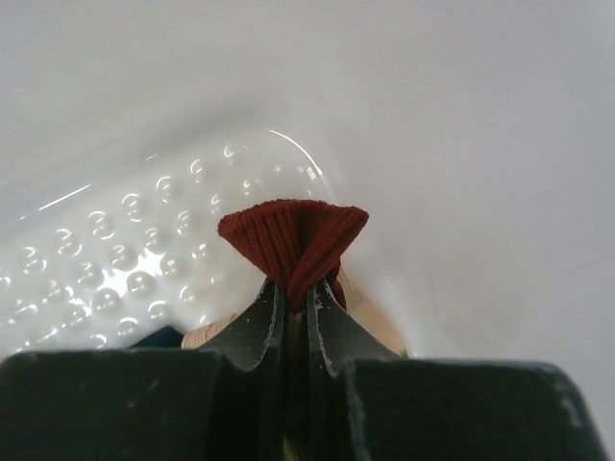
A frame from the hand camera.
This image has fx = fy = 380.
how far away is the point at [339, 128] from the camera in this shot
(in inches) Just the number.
7.7
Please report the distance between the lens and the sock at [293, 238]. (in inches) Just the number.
5.0
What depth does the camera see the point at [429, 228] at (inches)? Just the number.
8.7
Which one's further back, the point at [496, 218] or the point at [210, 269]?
point at [496, 218]
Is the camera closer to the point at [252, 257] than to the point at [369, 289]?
Yes.
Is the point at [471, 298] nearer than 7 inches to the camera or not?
No.
